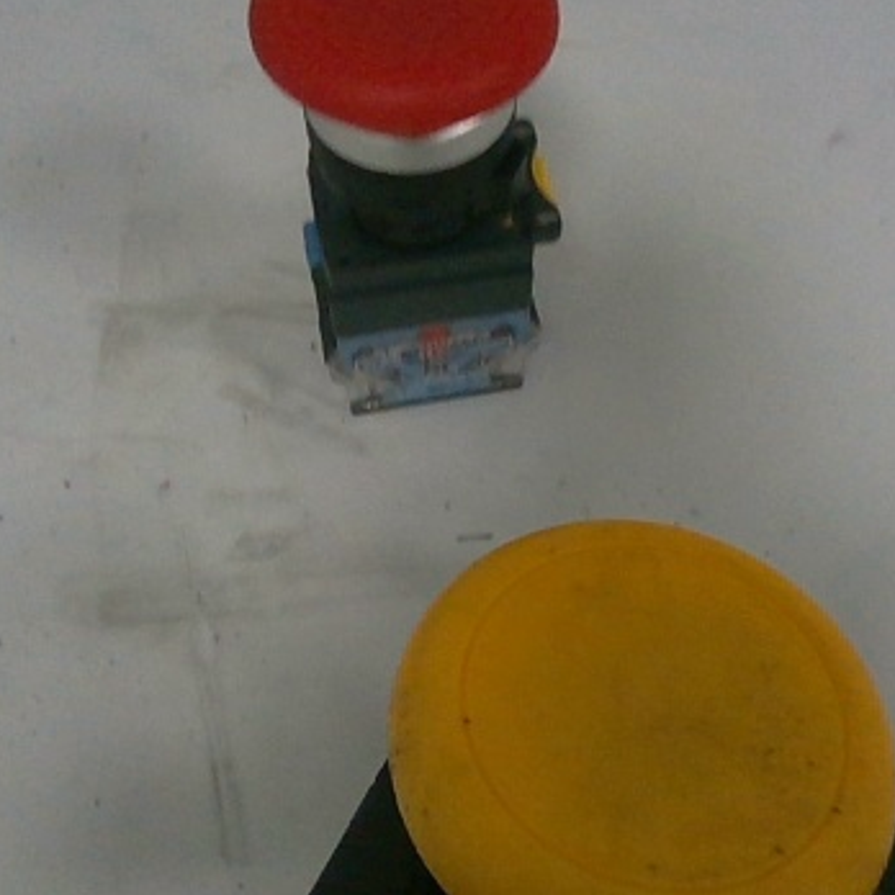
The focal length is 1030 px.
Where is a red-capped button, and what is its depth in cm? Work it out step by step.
Location: (402, 14)
Opposite edges: (250, 18), (556, 18)
Span in pixels = 556 - 250 = 306 px
Actual span ≈ 3.7 cm
Depth = focal length × actual span / span in pixels = 1030 × 3.7 / 306 = 12.5 cm
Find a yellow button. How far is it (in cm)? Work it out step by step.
Location: (641, 752)
Opposite edges: (392, 761), (893, 761)
Span in pixels = 893 - 392 = 501 px
Actual span ≈ 3.6 cm
Depth = focal length × actual span / span in pixels = 1030 × 3.6 / 501 = 7.4 cm
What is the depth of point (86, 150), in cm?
21.3
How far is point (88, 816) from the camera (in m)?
0.16
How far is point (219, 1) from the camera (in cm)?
23.0
